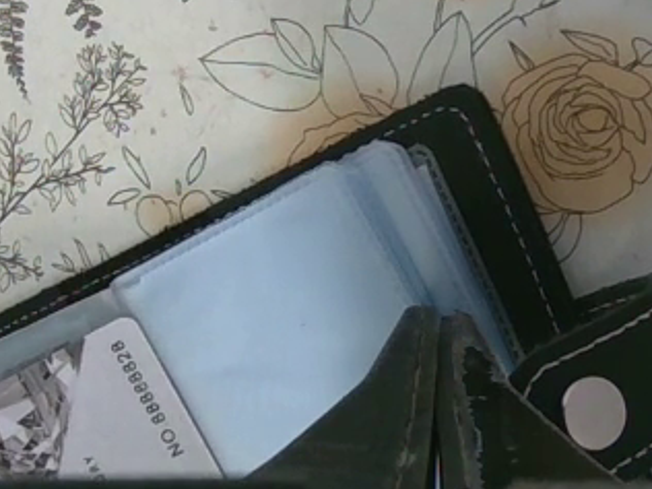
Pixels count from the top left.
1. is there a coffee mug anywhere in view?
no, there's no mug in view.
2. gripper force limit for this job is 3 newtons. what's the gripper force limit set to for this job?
it's set to 3 newtons.
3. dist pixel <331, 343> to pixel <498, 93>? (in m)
approximately 0.053 m
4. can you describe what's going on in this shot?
an open black card holder with pale stitching lies on a surface printed with flowers and leaves. it has clear plastic sleeves, and a white and grey card shows at the lower left. dark gripper fingers reach in from the bottom edge over the sleeves.
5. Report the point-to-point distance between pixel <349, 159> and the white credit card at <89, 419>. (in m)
approximately 0.077 m
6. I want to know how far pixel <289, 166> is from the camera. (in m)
approximately 0.168 m
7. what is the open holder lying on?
it's lying on a light surface with a floral print.
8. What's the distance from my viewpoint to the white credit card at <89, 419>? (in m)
approximately 0.185 m
